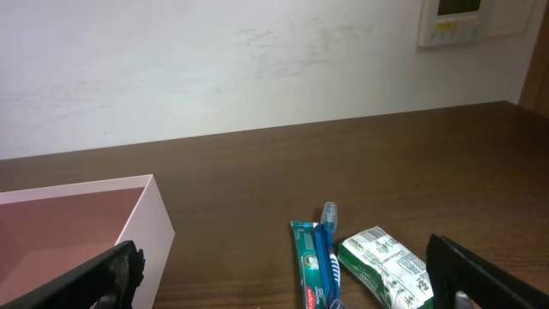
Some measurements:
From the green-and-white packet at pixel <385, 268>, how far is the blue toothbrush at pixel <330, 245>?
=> 6.2 centimeters.
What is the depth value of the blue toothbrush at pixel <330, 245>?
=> 29.4 centimeters.
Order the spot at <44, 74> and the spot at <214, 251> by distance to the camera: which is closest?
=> The spot at <214, 251>.
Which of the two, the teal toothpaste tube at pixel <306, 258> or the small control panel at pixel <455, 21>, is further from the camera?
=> The small control panel.
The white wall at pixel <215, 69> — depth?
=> 56.2 centimeters.
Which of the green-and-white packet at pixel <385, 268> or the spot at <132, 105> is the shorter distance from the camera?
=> The green-and-white packet at pixel <385, 268>.
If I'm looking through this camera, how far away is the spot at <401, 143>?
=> 50.5 centimeters.
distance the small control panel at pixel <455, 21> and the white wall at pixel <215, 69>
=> 47.8 centimeters.
